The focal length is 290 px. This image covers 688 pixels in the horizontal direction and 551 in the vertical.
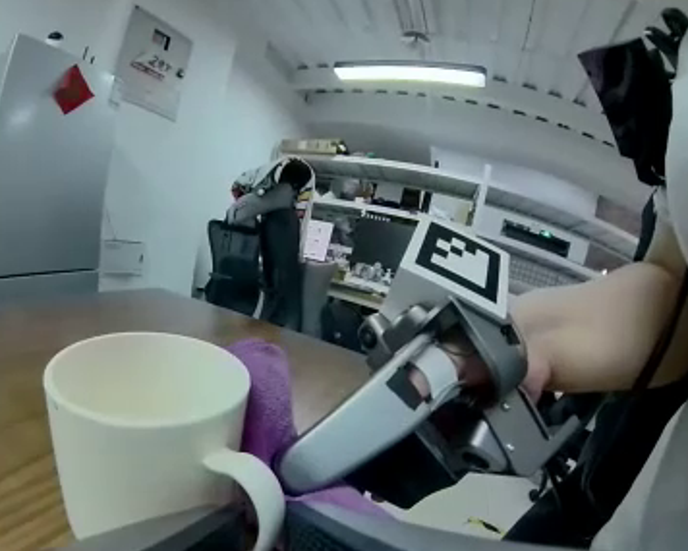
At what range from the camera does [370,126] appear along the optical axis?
3.680 m

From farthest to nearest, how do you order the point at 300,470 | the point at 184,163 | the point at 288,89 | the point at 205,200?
the point at 288,89, the point at 205,200, the point at 184,163, the point at 300,470

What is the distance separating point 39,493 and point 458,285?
0.895ft

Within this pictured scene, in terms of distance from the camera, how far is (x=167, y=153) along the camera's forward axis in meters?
1.722

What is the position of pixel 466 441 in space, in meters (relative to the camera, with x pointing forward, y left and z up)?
(0.150, -0.075, -0.089)

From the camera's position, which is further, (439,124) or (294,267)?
(439,124)

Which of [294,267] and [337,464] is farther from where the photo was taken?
[294,267]

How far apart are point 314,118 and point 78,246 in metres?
3.481

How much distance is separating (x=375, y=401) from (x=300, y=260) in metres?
1.167

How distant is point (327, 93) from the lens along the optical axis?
146.82 inches

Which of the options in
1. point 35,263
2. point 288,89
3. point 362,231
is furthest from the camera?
point 288,89

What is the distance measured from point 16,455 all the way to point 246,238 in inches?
100.47

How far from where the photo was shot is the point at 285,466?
11.1 cm

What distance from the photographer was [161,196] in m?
1.743

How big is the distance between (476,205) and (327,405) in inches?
111.40

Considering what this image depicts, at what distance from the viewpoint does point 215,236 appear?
2.233m

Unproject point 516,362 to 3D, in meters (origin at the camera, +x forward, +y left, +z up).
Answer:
(0.147, -0.093, -0.040)

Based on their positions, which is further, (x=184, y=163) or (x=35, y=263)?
(x=184, y=163)

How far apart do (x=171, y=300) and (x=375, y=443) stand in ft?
1.980

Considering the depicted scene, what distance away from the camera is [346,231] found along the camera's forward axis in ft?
11.249

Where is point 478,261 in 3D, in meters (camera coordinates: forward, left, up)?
(0.190, -0.085, 0.011)

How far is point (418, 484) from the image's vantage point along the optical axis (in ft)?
0.553

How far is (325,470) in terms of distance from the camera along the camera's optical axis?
11.1cm
